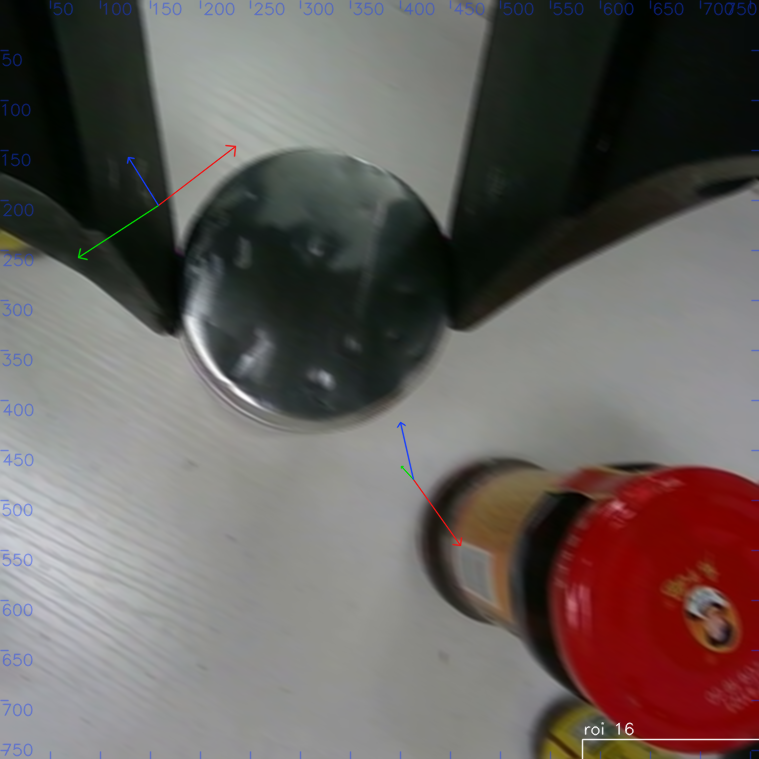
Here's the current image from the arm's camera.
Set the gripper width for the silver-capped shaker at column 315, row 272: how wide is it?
5 centimetres

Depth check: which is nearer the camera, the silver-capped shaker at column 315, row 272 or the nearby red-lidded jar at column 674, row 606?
The silver-capped shaker

